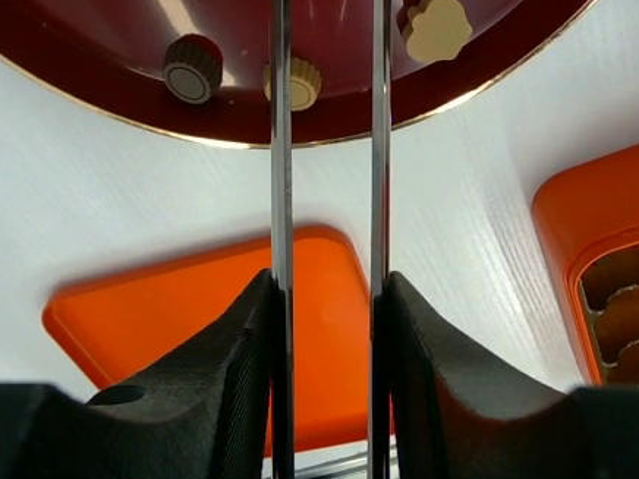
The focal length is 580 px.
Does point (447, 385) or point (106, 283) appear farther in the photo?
point (106, 283)

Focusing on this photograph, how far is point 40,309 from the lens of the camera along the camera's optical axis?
1.138 ft

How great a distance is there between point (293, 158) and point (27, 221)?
14.6cm

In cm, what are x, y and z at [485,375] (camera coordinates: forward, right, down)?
(8.1, 2.3, 1.9)

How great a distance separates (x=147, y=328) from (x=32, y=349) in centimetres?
7.9

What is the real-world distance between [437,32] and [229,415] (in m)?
0.19

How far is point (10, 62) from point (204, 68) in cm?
7.3

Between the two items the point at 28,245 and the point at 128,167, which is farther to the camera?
the point at 28,245

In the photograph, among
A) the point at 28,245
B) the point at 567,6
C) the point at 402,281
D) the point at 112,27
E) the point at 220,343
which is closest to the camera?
the point at 220,343

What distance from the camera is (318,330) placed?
0.35 metres

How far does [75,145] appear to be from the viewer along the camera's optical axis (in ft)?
0.90

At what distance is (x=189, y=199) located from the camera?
29.5 cm

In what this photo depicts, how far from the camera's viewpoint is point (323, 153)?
0.905ft

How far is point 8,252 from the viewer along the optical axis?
31.9 cm

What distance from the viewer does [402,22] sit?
230 millimetres

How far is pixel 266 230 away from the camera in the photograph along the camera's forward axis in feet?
1.01

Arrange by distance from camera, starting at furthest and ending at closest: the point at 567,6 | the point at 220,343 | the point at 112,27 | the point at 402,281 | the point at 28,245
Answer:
1. the point at 28,245
2. the point at 112,27
3. the point at 567,6
4. the point at 402,281
5. the point at 220,343

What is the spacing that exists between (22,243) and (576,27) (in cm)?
29.5

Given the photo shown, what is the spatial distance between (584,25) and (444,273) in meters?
0.15

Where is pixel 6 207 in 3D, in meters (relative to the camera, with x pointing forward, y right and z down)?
(0.299, -0.160, -0.017)

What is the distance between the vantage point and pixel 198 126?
0.796 ft

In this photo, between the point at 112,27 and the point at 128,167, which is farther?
the point at 128,167

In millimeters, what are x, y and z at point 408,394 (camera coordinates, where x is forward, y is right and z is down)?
(86, 13, 23)
